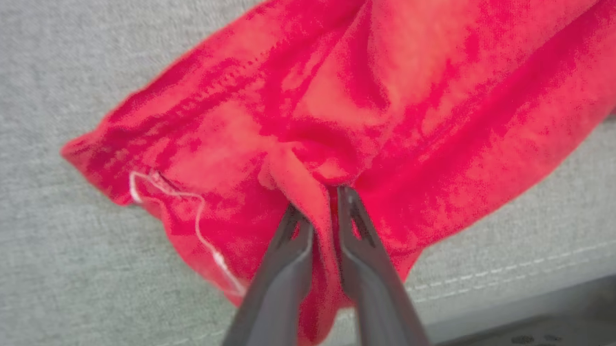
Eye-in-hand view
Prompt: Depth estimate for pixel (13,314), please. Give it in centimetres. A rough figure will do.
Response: 12 centimetres

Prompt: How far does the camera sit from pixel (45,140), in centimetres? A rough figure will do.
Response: 11 centimetres

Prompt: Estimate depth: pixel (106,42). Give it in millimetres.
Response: 116 millimetres

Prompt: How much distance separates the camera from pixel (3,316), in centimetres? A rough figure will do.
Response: 12 centimetres

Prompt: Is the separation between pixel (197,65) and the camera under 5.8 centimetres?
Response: No

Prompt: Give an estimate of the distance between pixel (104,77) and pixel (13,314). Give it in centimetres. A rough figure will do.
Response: 9 centimetres

